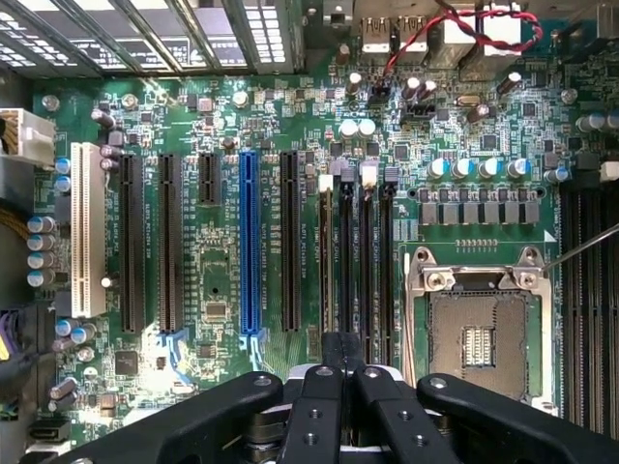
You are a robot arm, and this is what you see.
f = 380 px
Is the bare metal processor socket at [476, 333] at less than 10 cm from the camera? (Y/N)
N
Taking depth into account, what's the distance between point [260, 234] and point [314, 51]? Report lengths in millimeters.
98 mm
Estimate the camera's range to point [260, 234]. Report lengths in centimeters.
19 cm
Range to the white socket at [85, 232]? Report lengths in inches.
7 in
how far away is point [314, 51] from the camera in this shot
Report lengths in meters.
0.20 m
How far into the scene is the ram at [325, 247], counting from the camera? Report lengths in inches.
7 in
